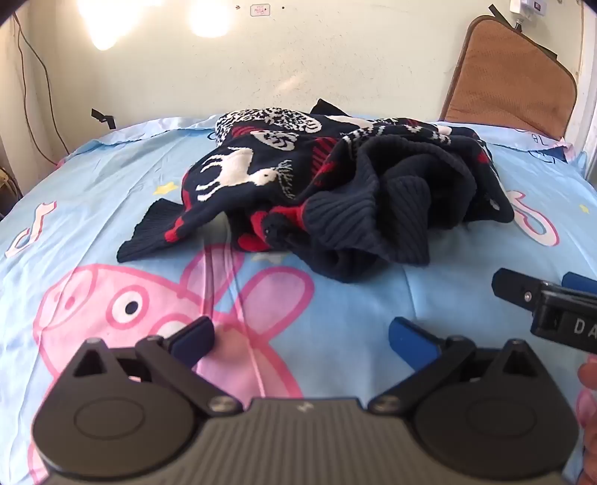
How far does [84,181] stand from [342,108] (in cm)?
45.4

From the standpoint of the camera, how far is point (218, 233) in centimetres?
20.4

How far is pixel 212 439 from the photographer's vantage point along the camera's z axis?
0.150ft

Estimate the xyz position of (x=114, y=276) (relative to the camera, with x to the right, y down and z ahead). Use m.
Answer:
(-0.149, 0.015, 0.180)

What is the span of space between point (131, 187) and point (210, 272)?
20.3 cm

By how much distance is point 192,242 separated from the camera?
0.648 ft

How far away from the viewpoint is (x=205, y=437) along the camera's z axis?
46mm

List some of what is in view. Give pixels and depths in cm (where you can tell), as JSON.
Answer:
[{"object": "cream wall", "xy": [299, 67], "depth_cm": 40.3}, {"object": "small navy knitted sweater", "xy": [328, 186]}, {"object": "light blue cartoon bedsheet", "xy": [355, 310], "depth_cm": 15.6}]

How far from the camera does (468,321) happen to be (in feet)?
0.482

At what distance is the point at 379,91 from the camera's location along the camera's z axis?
0.431m

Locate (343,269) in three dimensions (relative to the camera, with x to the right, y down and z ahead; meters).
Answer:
(0.023, 0.008, 0.160)

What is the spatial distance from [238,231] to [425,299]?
13.2cm

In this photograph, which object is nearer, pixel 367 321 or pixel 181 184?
pixel 367 321

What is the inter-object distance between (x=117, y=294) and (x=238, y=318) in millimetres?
99

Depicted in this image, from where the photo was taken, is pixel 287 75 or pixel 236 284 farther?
pixel 287 75

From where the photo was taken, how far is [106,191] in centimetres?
27.9

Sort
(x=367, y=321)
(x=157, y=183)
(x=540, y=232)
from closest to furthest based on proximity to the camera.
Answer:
(x=367, y=321) → (x=540, y=232) → (x=157, y=183)

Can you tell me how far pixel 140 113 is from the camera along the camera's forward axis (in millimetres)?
440
